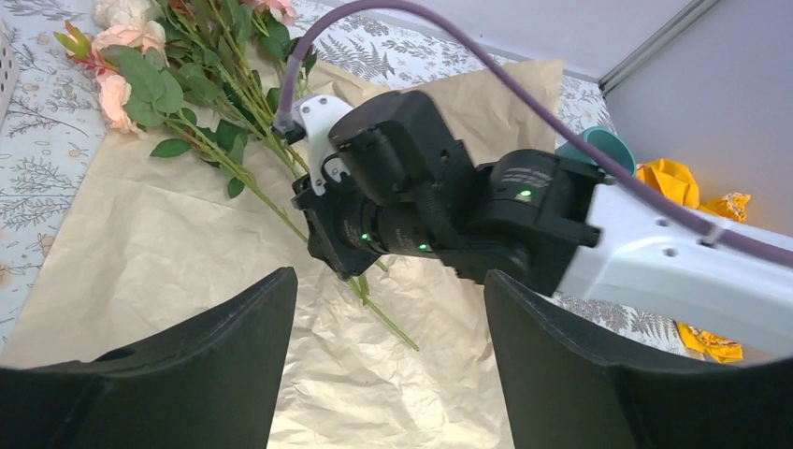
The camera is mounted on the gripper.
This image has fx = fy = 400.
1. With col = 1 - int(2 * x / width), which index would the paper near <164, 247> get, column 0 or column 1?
column 1
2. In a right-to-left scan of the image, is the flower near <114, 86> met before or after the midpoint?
after
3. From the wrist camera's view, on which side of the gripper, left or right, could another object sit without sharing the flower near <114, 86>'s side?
right
